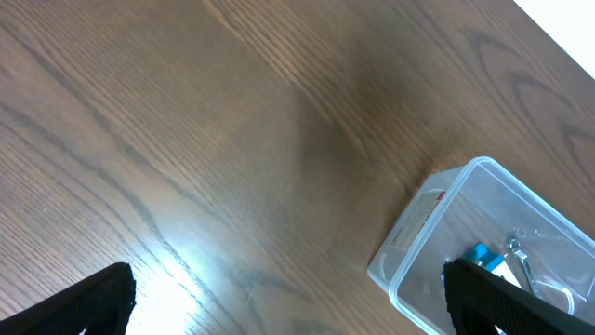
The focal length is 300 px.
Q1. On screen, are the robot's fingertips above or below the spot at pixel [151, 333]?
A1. above

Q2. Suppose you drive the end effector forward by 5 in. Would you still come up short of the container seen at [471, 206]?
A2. yep

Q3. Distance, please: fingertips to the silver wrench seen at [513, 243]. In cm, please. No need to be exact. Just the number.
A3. 45

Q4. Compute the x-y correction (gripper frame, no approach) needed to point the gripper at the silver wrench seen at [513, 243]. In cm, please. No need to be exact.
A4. right: 30 and down: 21

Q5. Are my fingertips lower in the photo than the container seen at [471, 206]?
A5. yep

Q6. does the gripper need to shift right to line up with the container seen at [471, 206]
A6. yep

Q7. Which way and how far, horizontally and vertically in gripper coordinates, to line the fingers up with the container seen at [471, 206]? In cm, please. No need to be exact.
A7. right: 24 and down: 16

